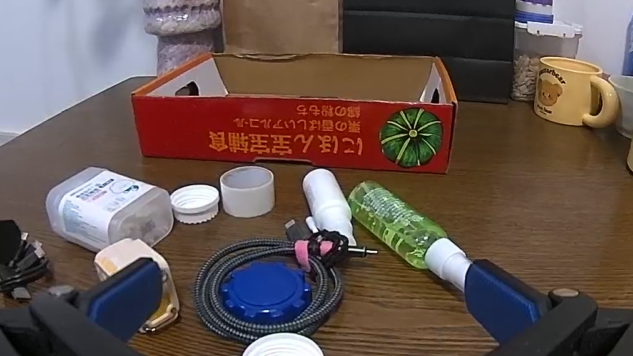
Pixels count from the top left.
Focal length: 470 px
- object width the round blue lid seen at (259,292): 5.3 cm
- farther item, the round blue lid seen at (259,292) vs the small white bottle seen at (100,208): the small white bottle
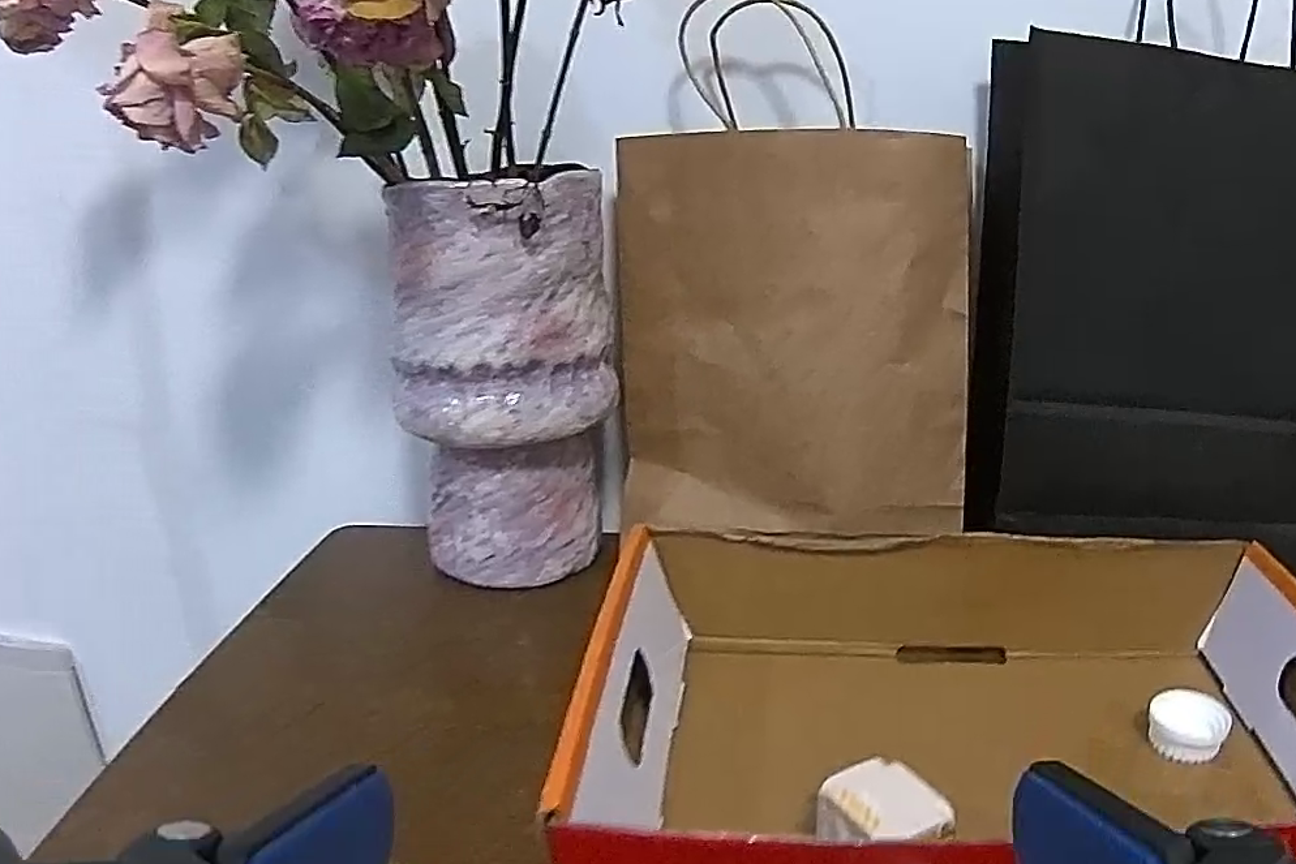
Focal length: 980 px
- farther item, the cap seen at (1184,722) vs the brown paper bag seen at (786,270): the brown paper bag
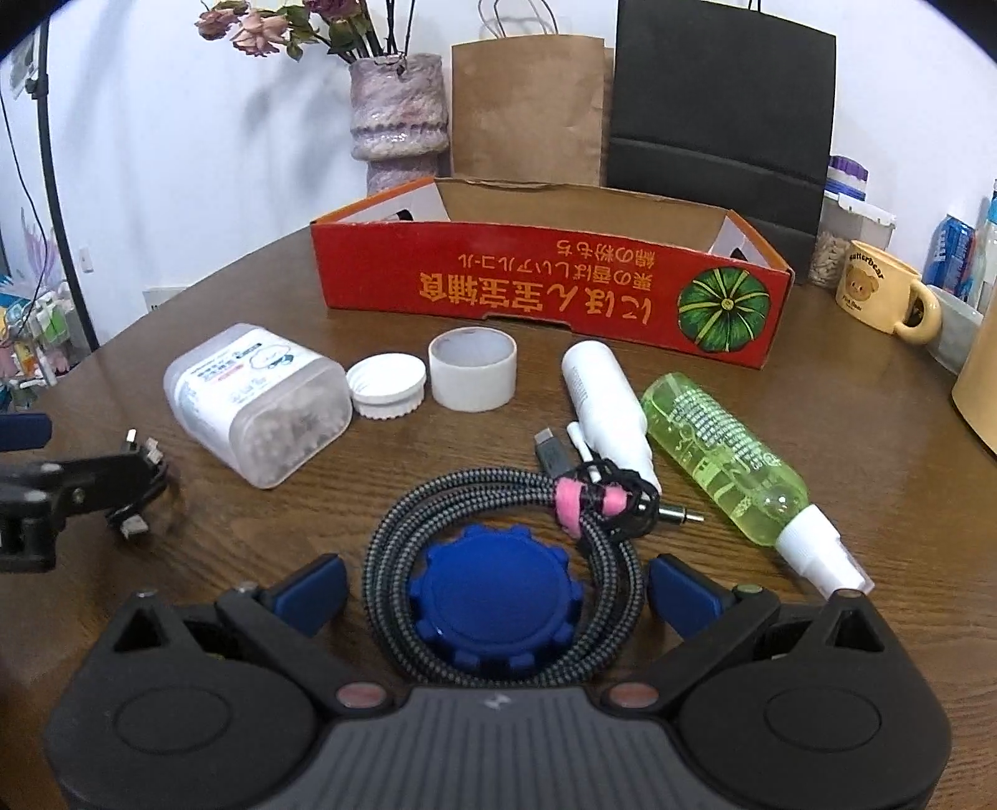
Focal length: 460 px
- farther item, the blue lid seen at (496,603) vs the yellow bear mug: the yellow bear mug
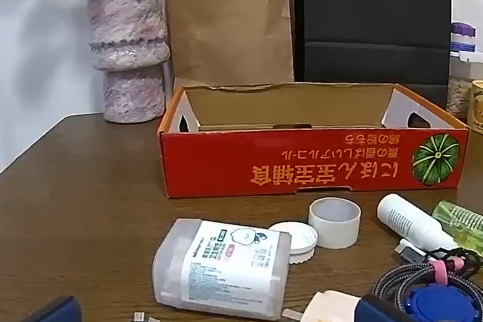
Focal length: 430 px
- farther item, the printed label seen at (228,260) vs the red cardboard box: the red cardboard box
